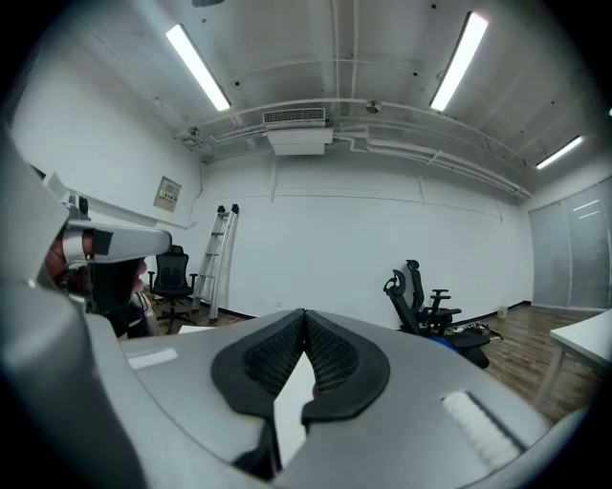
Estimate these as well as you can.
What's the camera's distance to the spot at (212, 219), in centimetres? About 252.6 centimetres
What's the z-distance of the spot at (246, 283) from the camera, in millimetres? About 2195 millimetres
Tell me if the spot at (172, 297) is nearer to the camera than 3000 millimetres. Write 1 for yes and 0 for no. 1
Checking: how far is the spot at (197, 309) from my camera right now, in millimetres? About 2071 millimetres
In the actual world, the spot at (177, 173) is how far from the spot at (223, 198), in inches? About 42.5 inches
